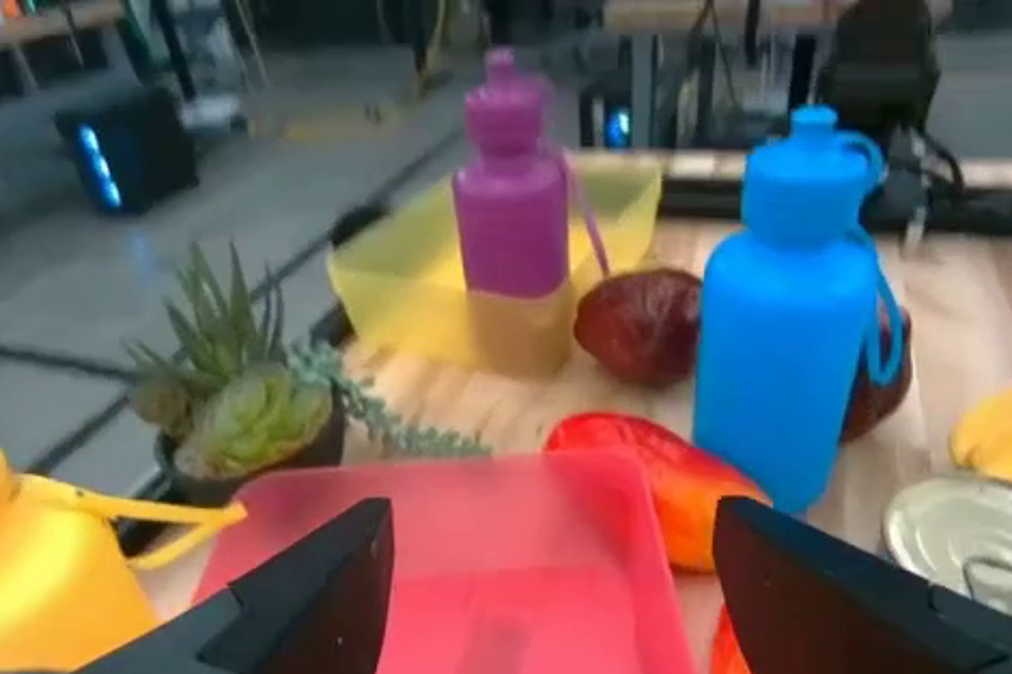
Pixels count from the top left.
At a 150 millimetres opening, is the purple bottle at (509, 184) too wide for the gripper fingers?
no
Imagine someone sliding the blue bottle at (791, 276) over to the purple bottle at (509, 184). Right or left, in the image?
left
